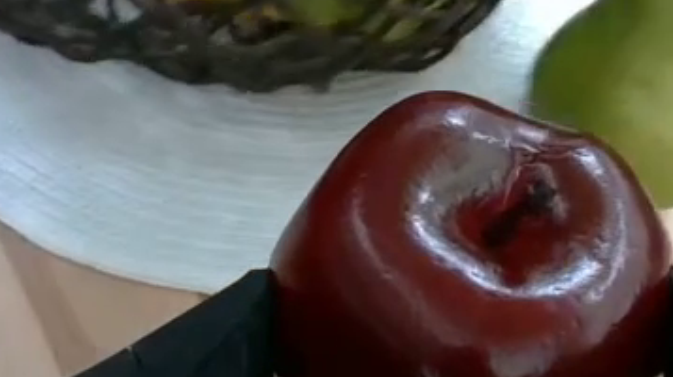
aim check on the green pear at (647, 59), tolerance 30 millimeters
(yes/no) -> no
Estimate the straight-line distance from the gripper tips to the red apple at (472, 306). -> roughly 26 millimeters
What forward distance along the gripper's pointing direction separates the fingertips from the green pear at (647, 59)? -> 97 millimeters more.
